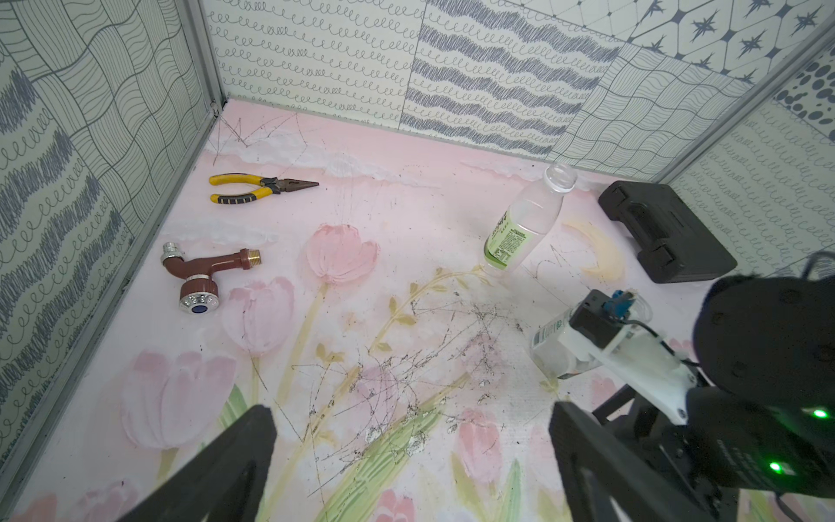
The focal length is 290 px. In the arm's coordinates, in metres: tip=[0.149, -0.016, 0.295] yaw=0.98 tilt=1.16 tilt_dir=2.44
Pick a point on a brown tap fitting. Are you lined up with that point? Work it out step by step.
Brown tap fitting: pixel (198, 290)
Spot straight below the gripper: (350, 478)
Offset right in the image ≈ -0.197 m
Offset up in the image ≈ 0.161 m
Image right, in the arm's axes = (cos(yaw), sin(yaw)) = (cos(0.98), sin(0.98)) = (0.557, 0.830)
Image up, in the arm's axes = (-sin(yaw), cos(yaw)) = (-0.830, 0.557)
Move = offset right × image right + offset up × image up = -0.197 × (0.557, 0.830) + 0.161 × (-0.830, 0.557) = (-0.243, -0.074) m
Goal = tip + move = (0.149, -0.016) + (-0.243, -0.074) = (-0.094, -0.090) m
Length of the move = √((-0.243)² + (-0.074)²) = 0.254 m
Lined up (within 0.02 m)? 0.254 ≥ 0.02, so no
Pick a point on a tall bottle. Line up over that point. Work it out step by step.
Tall bottle: pixel (529, 218)
Spot straight below the gripper: (350, 478)
Offset right in the image ≈ 0.201 m
Offset up in the image ≈ 0.268 m
Image right, in the arm's axes = (cos(yaw), sin(yaw)) = (cos(0.98), sin(0.98)) = (0.557, 0.830)
Image up, in the arm's axes = (-sin(yaw), cos(yaw)) = (-0.830, 0.557)
Move = offset right × image right + offset up × image up = 0.201 × (0.557, 0.830) + 0.268 × (-0.830, 0.557) = (-0.110, 0.316) m
Goal = tip + move = (0.149, -0.016) + (-0.110, 0.316) = (0.039, 0.300) m
Length of the move = √((-0.110)² + 0.316²) = 0.335 m
Lined up already (within 0.02 m)? 0.335 ≥ 0.02, so no
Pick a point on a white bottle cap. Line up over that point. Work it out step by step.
White bottle cap: pixel (561, 176)
Spot straight below the gripper: (350, 478)
Offset right in the image ≈ 0.213 m
Offset up in the image ≈ 0.282 m
Image right, in the arm's axes = (cos(yaw), sin(yaw)) = (cos(0.98), sin(0.98)) = (0.557, 0.830)
Image up, in the arm's axes = (-sin(yaw), cos(yaw)) = (-0.830, 0.557)
Move = offset right × image right + offset up × image up = 0.213 × (0.557, 0.830) + 0.282 × (-0.830, 0.557) = (-0.115, 0.334) m
Goal = tip + move = (0.149, -0.016) + (-0.115, 0.334) = (0.034, 0.318) m
Length of the move = √((-0.115)² + 0.334²) = 0.353 m
Lined up already (within 0.02 m)? 0.353 ≥ 0.02, so no
